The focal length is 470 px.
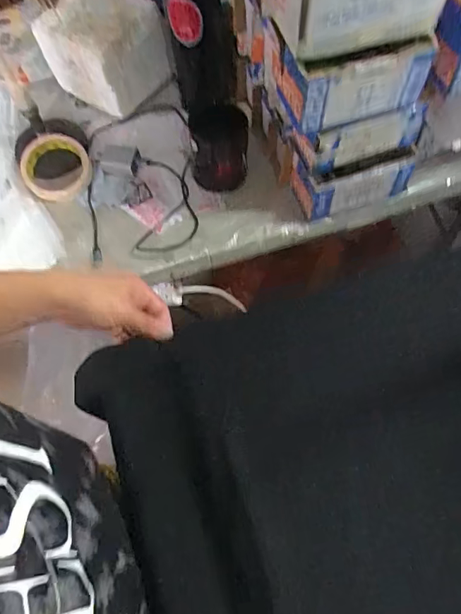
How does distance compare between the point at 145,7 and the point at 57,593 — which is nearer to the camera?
the point at 57,593

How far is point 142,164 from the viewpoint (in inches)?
28.84

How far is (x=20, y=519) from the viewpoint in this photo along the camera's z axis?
0.247 meters

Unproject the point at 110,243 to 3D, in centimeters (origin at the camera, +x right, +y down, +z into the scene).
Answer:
(-16.9, -9.0, 68.8)

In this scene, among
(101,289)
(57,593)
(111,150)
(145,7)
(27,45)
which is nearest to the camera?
(57,593)

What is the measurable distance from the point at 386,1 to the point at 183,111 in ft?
1.435

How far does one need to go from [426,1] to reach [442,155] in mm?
284

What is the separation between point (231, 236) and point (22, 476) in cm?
47.4

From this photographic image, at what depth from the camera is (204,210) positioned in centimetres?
70.3

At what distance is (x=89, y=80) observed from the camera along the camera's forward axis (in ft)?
2.487

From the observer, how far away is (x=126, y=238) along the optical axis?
2.238ft

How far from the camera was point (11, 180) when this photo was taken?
749 millimetres

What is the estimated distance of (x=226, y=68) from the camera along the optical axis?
71.8cm

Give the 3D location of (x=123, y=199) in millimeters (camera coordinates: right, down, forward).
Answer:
(-157, -158, 716)

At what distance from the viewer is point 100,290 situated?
489 mm

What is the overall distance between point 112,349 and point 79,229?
274 mm

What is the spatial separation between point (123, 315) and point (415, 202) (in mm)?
485

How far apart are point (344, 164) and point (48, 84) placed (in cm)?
53.8

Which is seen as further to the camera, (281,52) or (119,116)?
(119,116)

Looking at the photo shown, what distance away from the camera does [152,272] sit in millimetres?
669

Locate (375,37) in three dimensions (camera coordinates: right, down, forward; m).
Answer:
(0.140, -0.259, 0.458)

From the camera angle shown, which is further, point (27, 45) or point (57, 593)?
point (27, 45)

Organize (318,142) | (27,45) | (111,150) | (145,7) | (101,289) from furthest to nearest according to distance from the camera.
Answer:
(27,45), (111,150), (145,7), (318,142), (101,289)
